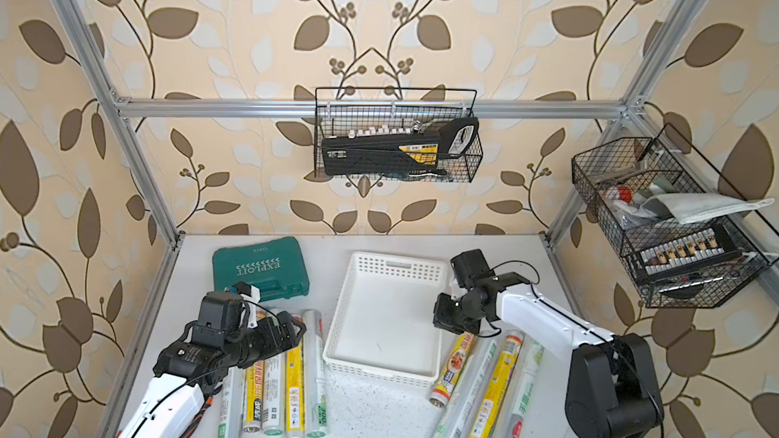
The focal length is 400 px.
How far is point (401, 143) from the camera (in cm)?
82.1
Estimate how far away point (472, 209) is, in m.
1.19
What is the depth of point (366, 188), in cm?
112.9
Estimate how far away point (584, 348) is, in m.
0.49
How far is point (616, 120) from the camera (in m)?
0.94
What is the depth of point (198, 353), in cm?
54.9
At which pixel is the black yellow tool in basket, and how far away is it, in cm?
(422, 147), 82.1 cm
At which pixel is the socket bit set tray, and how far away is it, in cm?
(693, 251), 67.5 cm
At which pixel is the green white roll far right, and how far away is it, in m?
(517, 396), 0.869 m
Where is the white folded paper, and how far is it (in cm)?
(685, 208), 64.6 cm
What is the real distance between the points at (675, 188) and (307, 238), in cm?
87.6
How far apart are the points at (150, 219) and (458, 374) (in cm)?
93.7
